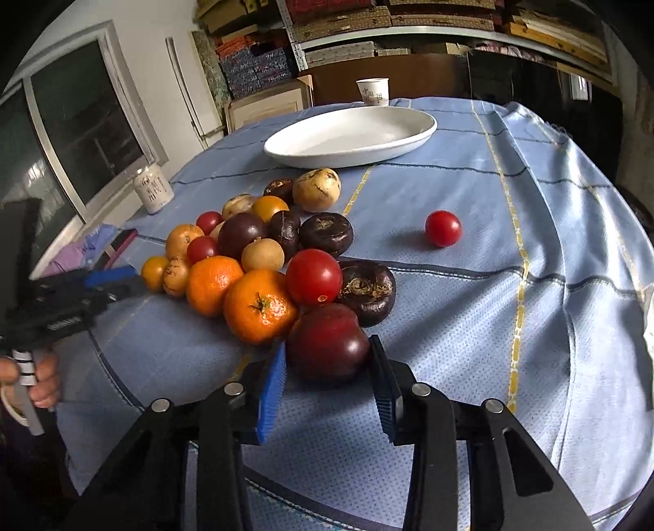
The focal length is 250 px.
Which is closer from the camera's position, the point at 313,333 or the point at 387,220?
the point at 313,333

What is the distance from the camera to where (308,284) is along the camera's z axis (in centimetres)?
12.4

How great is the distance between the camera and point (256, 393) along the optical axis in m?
0.075

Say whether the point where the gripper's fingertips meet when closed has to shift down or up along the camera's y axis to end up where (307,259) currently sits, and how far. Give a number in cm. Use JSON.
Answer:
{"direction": "up", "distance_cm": 4.6}

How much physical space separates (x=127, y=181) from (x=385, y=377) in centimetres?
161.1

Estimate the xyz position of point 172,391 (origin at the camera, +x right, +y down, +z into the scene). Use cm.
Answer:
(-10.2, 7.3, 12.9)

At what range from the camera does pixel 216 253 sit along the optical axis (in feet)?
0.592

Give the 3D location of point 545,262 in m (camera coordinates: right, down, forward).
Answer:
(0.160, -0.012, 0.135)

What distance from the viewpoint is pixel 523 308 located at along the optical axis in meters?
0.121

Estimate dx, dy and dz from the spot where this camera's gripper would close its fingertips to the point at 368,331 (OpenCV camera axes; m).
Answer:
(0.021, -0.006, 0.012)

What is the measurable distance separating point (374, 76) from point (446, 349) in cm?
141.8

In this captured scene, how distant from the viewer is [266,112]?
127.3 centimetres

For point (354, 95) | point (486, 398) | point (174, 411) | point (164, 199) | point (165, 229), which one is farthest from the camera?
point (354, 95)

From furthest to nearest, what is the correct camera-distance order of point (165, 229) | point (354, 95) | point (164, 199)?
1. point (354, 95)
2. point (164, 199)
3. point (165, 229)

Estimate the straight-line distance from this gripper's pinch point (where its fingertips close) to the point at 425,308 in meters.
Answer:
0.062

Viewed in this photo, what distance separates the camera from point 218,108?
132.9 centimetres

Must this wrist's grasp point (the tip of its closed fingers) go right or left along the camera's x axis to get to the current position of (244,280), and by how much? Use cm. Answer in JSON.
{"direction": "left", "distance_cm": 4.8}

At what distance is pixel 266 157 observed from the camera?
0.395 meters

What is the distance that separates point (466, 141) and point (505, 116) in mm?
225

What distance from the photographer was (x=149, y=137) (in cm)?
102.6

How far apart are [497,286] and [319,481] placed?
0.475ft

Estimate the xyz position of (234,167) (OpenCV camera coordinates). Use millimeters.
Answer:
(-177, -208, 414)

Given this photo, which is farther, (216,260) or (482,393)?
(216,260)

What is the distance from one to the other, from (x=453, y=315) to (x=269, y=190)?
215mm

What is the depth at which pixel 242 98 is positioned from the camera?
1.278 meters

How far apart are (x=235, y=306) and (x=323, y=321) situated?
0.166 ft

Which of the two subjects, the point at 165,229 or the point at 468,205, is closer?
the point at 468,205
